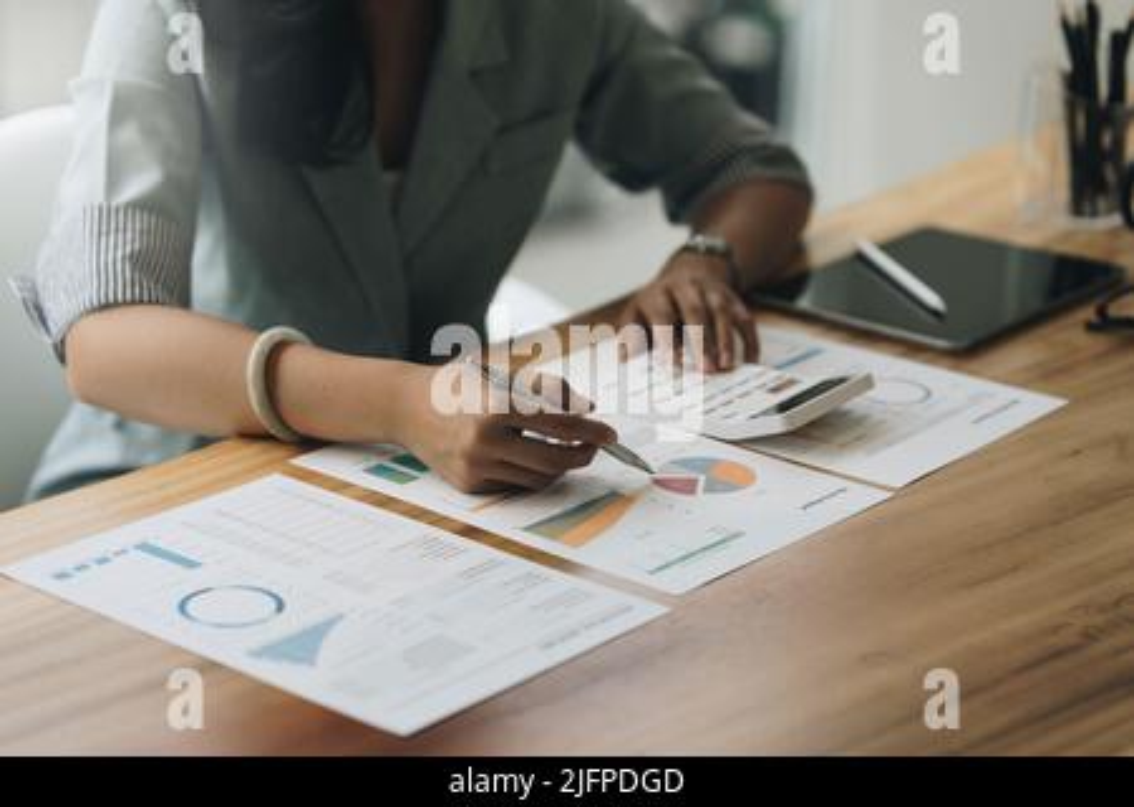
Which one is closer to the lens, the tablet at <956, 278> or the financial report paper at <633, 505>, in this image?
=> The financial report paper
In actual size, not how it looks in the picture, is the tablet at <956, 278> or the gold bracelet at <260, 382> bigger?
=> The tablet
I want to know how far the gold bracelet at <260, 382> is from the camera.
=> 5.4 ft
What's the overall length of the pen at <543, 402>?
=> 0.4 ft
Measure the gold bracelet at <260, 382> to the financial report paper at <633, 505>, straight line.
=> 0.8 ft
